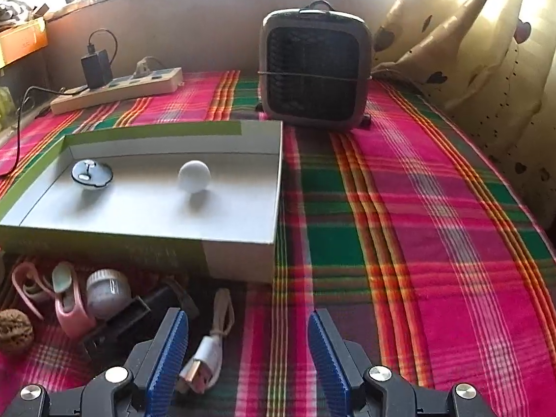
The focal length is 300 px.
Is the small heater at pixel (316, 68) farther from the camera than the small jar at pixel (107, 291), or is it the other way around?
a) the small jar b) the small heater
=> b
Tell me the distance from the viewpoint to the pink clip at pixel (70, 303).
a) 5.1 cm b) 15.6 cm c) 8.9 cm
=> b
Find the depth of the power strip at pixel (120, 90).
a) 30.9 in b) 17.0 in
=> b
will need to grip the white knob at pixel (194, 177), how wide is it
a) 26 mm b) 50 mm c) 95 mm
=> a
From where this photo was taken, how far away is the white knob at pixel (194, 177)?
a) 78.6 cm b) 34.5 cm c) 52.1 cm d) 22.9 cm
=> d
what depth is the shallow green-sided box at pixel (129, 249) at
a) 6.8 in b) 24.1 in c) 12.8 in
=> a
